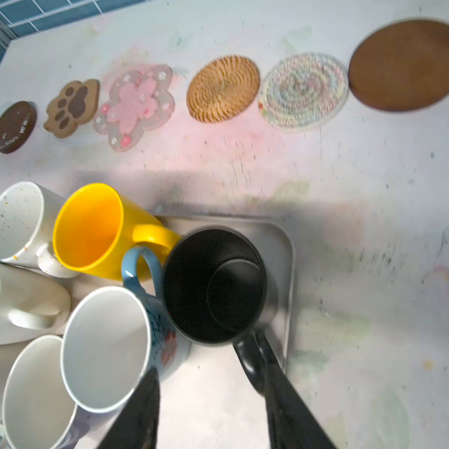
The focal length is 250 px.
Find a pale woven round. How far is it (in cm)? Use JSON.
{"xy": [222, 91], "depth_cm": 36.2}
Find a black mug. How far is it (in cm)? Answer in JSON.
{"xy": [220, 286], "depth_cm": 27.5}
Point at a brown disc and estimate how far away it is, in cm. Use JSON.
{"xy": [409, 64], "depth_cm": 27.5}
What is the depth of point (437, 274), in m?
0.222
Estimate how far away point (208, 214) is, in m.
0.313
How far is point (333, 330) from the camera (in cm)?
23.5
